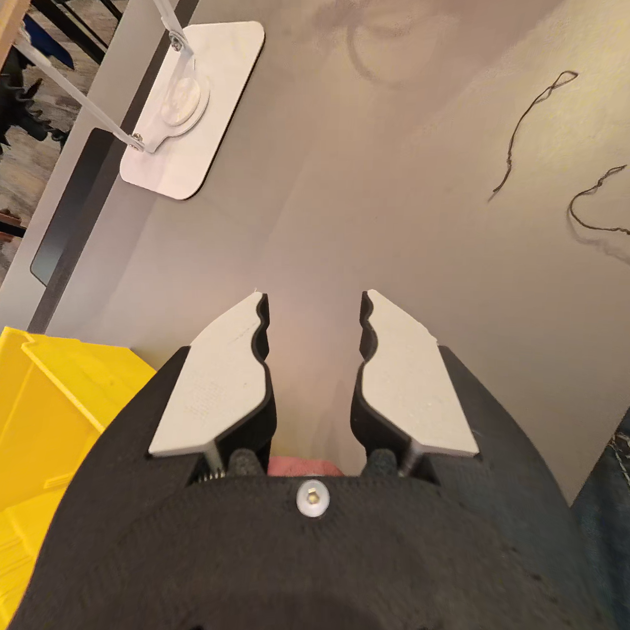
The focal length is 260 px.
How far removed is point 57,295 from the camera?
391 mm

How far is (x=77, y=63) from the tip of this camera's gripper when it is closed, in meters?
3.168

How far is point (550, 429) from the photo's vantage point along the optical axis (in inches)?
6.46

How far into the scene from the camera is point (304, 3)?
0.291 m

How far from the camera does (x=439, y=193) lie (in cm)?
21.0

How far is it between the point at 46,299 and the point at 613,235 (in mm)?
642

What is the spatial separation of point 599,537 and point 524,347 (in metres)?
0.117

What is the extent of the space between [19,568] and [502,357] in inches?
17.44

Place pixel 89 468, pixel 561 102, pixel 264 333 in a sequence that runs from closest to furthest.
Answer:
pixel 89 468 < pixel 264 333 < pixel 561 102

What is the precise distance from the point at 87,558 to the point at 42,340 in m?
0.277

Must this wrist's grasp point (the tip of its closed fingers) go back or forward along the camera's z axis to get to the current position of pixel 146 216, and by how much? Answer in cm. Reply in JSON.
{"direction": "forward", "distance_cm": 19.9}

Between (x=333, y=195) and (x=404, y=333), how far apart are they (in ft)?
0.623

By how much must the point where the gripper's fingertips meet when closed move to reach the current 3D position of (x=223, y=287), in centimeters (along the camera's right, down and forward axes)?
(-9.6, -1.8, 13.4)

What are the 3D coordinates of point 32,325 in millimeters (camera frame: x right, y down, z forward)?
(-431, 16, 404)

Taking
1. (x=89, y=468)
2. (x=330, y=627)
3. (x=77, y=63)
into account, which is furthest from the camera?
(x=77, y=63)

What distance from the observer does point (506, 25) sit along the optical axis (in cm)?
20.8

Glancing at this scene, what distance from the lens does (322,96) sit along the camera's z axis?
0.265m

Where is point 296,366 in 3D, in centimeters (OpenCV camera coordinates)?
(-1.6, 4.5, 23.4)

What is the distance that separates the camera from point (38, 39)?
4.060 ft

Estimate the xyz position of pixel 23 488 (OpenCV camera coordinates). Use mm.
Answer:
(-309, 183, 280)

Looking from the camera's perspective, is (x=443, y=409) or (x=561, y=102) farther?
(x=561, y=102)

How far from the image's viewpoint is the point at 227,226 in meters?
0.287

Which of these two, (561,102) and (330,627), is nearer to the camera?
(330,627)

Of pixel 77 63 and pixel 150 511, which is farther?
pixel 77 63

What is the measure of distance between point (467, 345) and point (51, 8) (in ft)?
7.241

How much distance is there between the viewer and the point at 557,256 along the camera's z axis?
6.91 inches

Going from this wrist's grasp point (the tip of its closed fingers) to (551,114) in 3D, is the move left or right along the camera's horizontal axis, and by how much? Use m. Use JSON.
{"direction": "right", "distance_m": 0.168}
